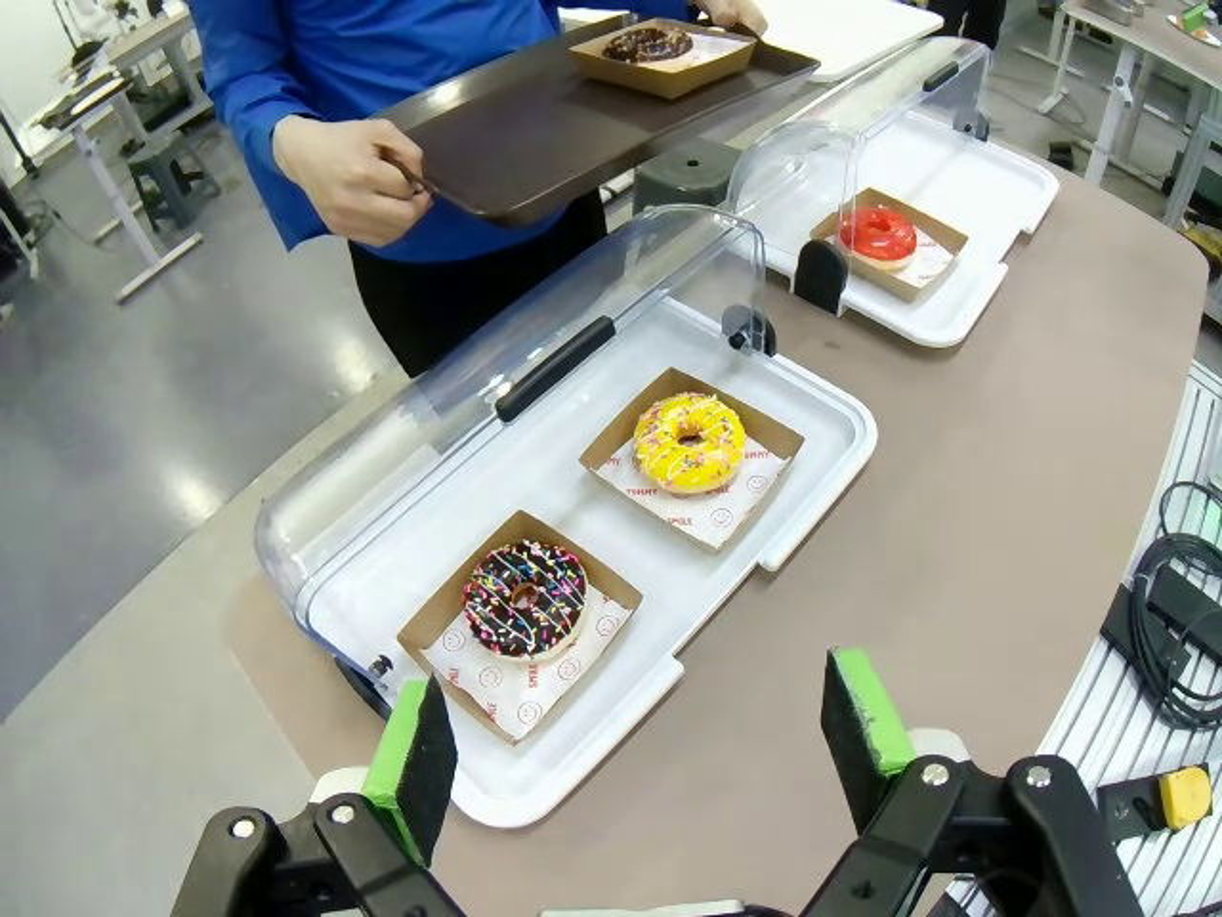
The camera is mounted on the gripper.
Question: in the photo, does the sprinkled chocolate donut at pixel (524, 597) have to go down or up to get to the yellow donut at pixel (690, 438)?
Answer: Up.

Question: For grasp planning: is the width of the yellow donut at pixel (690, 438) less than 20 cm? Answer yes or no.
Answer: Yes.

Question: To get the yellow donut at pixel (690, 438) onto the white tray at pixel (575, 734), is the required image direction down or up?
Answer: Down.

